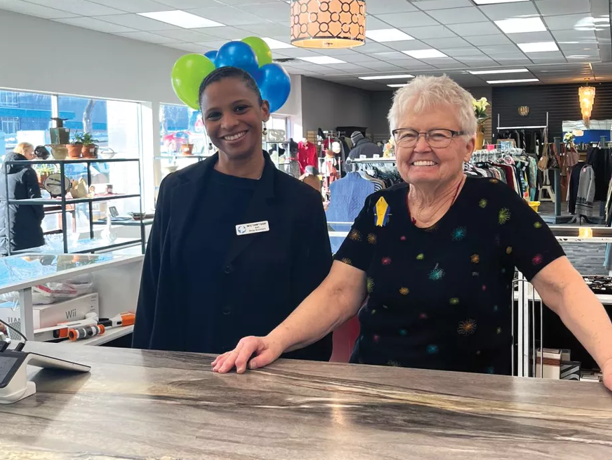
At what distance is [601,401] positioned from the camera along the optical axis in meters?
1.31

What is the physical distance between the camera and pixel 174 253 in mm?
2010

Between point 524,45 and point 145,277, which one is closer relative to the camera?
point 145,277

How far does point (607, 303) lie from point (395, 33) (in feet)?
21.2

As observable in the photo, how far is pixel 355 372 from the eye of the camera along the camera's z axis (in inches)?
59.6

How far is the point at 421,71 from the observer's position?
1441 centimetres

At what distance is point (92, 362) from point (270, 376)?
440 millimetres

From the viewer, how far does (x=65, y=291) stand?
3.70m

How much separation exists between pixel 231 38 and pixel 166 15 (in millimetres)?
1776

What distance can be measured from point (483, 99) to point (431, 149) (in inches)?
176

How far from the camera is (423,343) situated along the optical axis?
1.69 metres

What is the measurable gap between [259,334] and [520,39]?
9452mm

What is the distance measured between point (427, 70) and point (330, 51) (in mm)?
3746

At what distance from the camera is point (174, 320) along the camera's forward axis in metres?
2.02

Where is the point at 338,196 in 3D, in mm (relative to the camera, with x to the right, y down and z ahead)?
(284, -290, 6209)

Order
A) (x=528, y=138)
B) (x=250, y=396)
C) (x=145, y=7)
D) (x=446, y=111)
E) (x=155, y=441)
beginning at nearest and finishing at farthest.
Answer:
(x=155, y=441), (x=250, y=396), (x=446, y=111), (x=145, y=7), (x=528, y=138)

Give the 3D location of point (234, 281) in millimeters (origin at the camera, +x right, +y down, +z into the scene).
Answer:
(-200, 142, 1980)

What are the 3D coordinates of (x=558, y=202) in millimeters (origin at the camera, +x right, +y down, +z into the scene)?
(4547, -488, 12737)

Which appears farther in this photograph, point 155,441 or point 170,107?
point 170,107

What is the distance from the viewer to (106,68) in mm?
9366

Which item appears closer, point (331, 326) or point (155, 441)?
point (155, 441)

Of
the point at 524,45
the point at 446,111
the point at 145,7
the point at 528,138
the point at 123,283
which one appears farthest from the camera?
the point at 528,138

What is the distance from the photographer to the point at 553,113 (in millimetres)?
18237
